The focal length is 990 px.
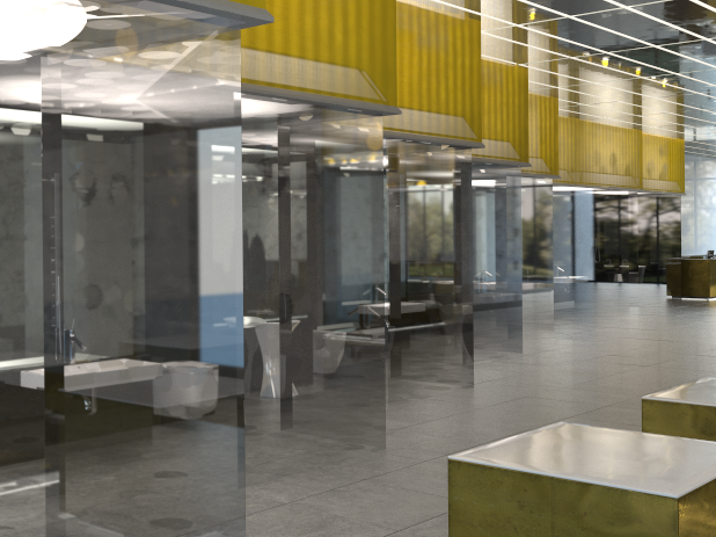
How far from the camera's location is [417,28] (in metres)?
14.9

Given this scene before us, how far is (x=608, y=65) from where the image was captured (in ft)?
70.3

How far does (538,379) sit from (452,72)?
547cm

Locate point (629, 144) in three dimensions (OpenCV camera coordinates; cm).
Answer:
(860, -407, 3430)

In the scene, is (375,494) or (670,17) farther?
(670,17)

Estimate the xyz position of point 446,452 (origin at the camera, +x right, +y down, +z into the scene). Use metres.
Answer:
(0.94, 2.07, 11.63)

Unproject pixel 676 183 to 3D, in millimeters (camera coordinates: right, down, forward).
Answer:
(11245, -3116, 38652)

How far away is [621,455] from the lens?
629cm

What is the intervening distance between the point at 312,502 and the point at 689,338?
17.8 m

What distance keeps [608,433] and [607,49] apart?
13.9 metres

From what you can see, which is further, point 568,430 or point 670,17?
point 670,17

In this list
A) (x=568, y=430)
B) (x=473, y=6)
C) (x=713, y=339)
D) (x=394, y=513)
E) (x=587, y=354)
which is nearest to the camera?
(x=568, y=430)

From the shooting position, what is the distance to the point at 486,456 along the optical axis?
6130mm

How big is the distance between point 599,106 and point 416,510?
2100 centimetres

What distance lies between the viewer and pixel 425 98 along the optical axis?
49.7ft

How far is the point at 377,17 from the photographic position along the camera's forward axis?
1129 cm

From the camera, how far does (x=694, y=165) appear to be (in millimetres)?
47319

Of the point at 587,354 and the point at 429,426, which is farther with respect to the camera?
the point at 587,354

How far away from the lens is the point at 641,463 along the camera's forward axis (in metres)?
6.09

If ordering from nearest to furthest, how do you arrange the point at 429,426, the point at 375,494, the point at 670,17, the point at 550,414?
the point at 375,494, the point at 429,426, the point at 550,414, the point at 670,17

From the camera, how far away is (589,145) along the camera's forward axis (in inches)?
1250

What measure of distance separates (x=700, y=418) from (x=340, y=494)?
3226mm

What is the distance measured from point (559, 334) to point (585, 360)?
5.12m
